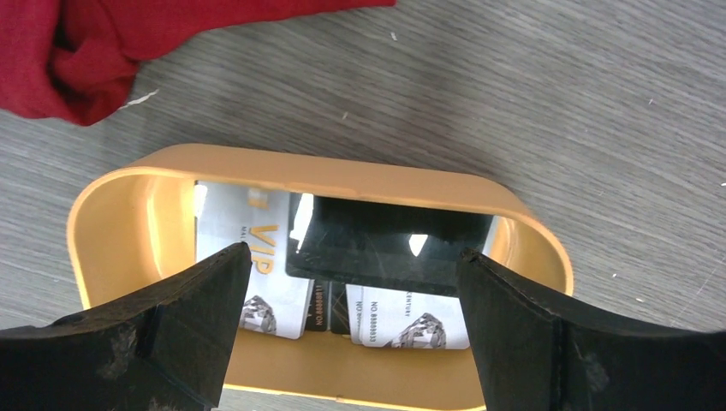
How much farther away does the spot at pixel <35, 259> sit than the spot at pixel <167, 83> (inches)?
1.6

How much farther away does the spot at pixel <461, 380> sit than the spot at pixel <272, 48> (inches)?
1.2

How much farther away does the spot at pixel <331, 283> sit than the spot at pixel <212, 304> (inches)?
2.3

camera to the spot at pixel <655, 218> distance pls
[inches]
6.5

